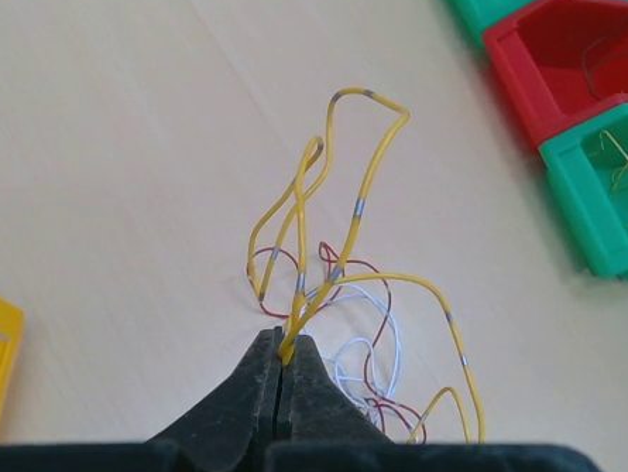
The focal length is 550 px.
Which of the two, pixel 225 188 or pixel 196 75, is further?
pixel 196 75

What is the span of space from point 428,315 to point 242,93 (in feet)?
0.659

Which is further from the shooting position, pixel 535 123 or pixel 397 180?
pixel 535 123

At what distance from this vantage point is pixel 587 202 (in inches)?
16.88

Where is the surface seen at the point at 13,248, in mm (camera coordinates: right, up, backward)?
(-157, -6, -285)

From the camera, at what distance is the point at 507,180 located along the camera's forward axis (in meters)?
0.463

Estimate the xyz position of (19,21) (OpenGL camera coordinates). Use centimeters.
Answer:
(-18.6, 13.4, -35.6)

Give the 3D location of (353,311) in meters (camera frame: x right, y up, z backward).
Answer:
(0.025, -0.048, -0.345)

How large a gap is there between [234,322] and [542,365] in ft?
0.724

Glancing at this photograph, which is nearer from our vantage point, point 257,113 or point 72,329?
point 72,329

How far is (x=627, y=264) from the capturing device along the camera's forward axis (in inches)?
15.89

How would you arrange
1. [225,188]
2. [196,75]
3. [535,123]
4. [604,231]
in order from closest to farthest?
[225,188]
[196,75]
[604,231]
[535,123]

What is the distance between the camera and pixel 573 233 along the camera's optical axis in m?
0.447

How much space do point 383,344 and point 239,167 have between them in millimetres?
147

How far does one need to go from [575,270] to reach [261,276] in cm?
26.4

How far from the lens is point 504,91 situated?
1.709 feet

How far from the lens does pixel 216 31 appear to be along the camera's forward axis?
16.44 inches

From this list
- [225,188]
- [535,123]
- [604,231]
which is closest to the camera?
[225,188]

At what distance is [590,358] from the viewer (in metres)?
0.402

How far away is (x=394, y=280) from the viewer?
1.203 ft

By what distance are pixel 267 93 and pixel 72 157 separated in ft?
0.480

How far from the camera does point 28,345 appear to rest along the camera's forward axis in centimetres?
26.5

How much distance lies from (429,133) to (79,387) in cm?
32.2
